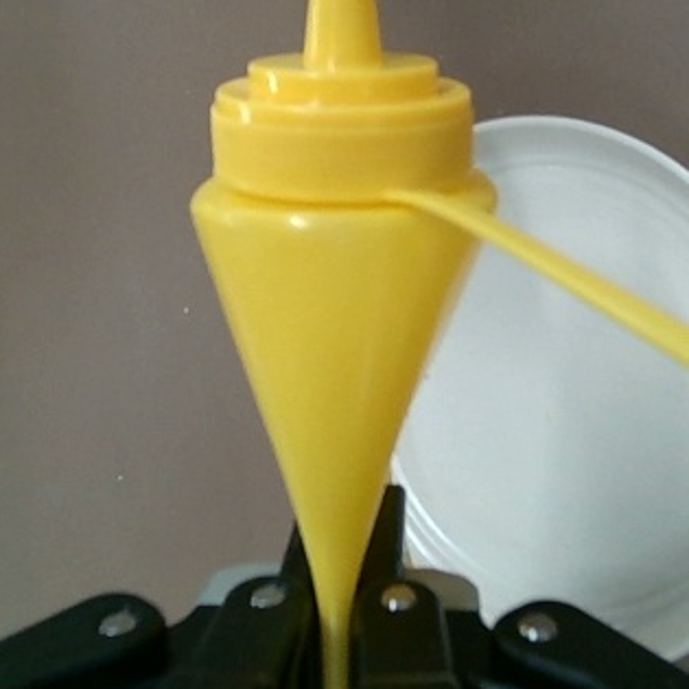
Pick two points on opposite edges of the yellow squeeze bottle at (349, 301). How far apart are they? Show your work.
Actual span ≈ 3.5 cm
Edge pixels: (209, 264), (437, 325)
Span in the image = √((437 − 209)² + (325 − 264)²) = 236 px
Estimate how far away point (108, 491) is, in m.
0.479
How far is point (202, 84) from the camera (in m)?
0.462
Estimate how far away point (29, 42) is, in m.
0.574
